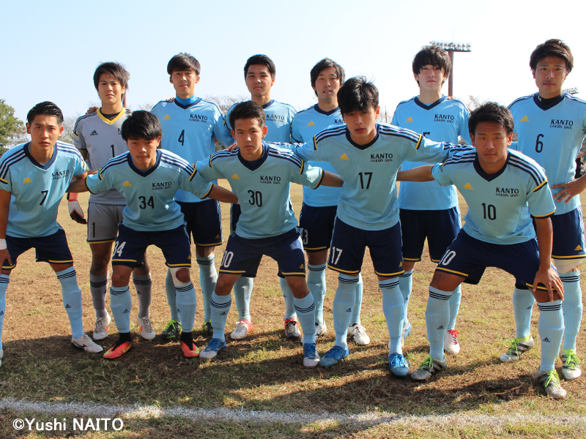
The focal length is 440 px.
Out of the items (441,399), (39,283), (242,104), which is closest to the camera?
(441,399)

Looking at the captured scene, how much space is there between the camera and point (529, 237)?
11.0 ft

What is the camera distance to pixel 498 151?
3148 millimetres

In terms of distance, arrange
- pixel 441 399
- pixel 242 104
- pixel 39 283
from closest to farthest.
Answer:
pixel 441 399 → pixel 242 104 → pixel 39 283

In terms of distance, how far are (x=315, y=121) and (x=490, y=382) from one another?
2.75m

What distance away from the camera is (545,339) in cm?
333

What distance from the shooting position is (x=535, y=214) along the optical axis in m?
3.16

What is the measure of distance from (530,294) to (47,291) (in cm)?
580

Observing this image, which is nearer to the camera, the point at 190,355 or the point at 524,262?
the point at 524,262

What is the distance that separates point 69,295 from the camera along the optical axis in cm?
409

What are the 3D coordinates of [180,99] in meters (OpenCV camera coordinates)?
(-1.15, -1.22, 4.50)

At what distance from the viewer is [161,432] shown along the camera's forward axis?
2816 millimetres

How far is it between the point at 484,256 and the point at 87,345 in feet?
11.8

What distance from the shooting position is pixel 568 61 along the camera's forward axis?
141 inches

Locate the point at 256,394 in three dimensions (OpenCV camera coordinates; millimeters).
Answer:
(-274, 1318, 3326)

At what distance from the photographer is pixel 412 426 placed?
9.21 feet

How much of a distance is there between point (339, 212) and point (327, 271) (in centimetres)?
340

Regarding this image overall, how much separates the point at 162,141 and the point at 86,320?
222cm

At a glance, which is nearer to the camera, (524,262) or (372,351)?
(524,262)

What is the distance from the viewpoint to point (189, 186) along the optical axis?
12.9 feet

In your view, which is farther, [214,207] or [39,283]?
[39,283]

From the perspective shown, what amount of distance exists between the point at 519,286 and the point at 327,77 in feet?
8.51

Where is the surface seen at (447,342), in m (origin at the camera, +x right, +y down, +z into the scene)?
(1.40, 1.11, 4.00)
